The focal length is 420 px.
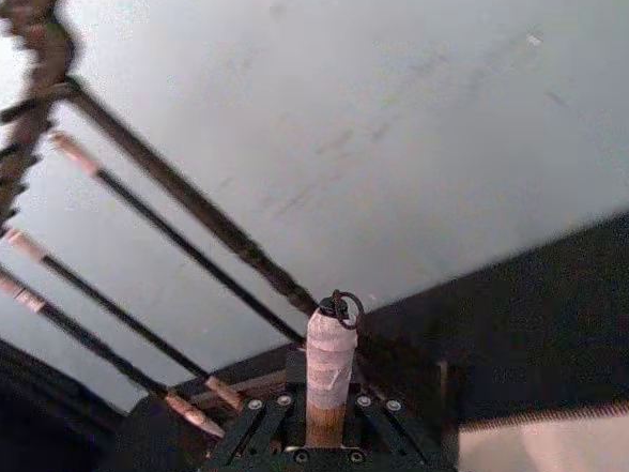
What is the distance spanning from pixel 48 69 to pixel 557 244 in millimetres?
375

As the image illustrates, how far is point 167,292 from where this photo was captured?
59.9 centimetres

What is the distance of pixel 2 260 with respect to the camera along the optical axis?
677 mm

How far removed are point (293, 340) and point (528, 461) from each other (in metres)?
0.16

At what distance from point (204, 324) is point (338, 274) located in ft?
0.86

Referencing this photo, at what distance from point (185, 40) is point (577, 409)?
0.38 meters

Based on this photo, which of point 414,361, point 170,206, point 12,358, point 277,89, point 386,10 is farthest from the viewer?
point 12,358

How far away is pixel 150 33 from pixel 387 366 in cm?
31.8

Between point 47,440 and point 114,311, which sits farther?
point 47,440

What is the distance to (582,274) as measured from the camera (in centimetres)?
31.8

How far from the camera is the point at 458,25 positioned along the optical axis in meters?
0.28

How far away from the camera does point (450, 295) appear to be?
410 mm

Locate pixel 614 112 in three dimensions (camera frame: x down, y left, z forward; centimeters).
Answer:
(-8.4, -20.5, 29.0)

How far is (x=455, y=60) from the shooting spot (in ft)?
0.96

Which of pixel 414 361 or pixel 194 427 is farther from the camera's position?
pixel 194 427

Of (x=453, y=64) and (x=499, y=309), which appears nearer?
(x=453, y=64)

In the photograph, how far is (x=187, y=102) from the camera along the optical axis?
0.37 m

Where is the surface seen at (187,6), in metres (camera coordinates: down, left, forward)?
(-0.176, 0.097, 0.316)

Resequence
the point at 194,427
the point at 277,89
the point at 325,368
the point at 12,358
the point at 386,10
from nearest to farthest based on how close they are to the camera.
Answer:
1. the point at 325,368
2. the point at 386,10
3. the point at 277,89
4. the point at 194,427
5. the point at 12,358

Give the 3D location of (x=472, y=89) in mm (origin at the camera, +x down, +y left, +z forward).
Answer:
(-106, -114, 304)

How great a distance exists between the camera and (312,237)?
0.45m

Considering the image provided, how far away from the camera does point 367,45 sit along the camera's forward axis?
30.2 centimetres

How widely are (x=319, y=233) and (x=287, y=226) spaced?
3.5 centimetres
